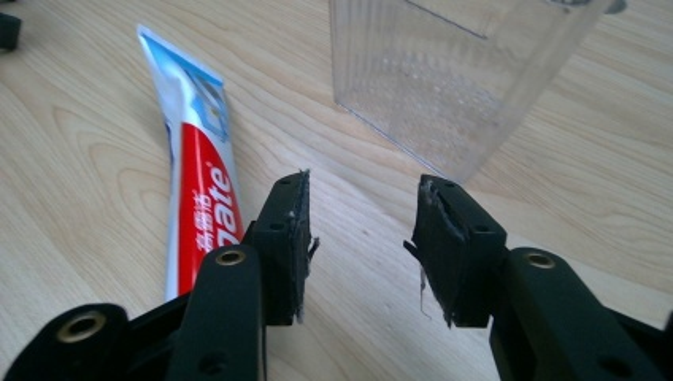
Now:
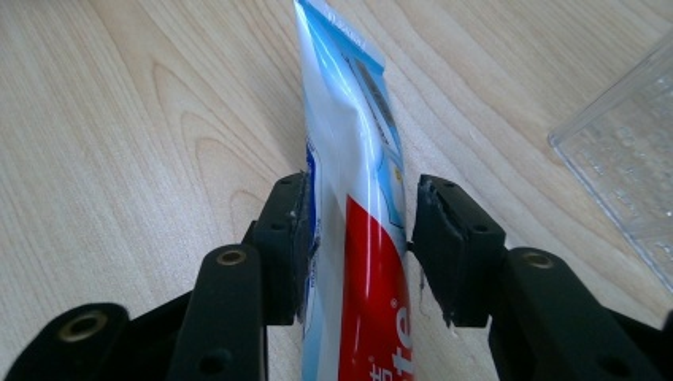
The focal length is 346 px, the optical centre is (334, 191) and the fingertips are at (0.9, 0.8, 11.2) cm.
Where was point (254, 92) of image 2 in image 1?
[132, 111]
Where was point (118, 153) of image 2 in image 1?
[25, 165]
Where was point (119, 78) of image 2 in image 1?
[26, 121]
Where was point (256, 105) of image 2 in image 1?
[134, 118]
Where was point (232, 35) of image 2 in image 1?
[114, 83]
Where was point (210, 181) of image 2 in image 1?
[101, 168]
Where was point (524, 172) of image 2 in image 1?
[321, 120]
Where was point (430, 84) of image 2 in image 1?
[255, 87]
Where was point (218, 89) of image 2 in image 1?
[105, 114]
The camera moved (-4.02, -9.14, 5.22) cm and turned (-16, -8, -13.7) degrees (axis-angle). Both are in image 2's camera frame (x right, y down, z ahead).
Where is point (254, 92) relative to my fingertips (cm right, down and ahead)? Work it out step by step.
Match in image 1: (132, 111)
Lens distortion: small
Without the rotation = (132, 111) rotated by (16, 8, 13.7) degrees = (208, -35)
Disparity in y = -35 - 92 = -127 px
Pixels from centre = -35 - 191 = -226 px
Depth = (focal length * move down - pixels from centre * move ahead) / disparity = (346 * (-9.14) - (-226) * 5.22) / (-127) = (-3162.44 - (-1179.72)) / (-127) = -1982.72 / (-127) = 15.6 cm
Right of the camera = (x - centre x) * depth / focal length = (254 - 334) * 15.6 / 346 = -3.6 cm
Down from the camera = (y - centre y) * depth / focal length = (92 - 191) * 15.6 / 346 = -4.5 cm
Offset = (right, down, depth) - fingertips = (-3.6, -4.5, 15.6) - (0.9, 0.8, 11.2) = (-4.5, -5.3, 4.4) cm
Is that point where the fingertips would close? no
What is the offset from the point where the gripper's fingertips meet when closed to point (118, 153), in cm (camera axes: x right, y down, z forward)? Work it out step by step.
Match in image 1: (25, 165)
Lens distortion: small
Without the rotation = (25, 165) rotated by (16, 8, 13.7) degrees = (106, 4)
Disparity in y = 4 - 153 = -149 px
Pixels from centre = 4 - 191 = -187 px
Depth = (focal length * move down - pixels from centre * move ahead) / disparity = (346 * (-9.14) - (-187) * 5.22) / (-149) = (-3162.44 - (-976.14)) / (-149) = -2186.3 / (-149) = 14.7 cm
Right of the camera = (x - centre x) * depth / focal length = (118 - 334) * 14.7 / 346 = -9.2 cm
Down from the camera = (y - centre y) * depth / focal length = (153 - 191) * 14.7 / 346 = -1.6 cm
Offset = (right, down, depth) - fingertips = (-9.2, -1.6, 14.7) - (0.9, 0.8, 11.2) = (-10.1, -2.4, 3.5) cm
Is that point where the fingertips would close? no
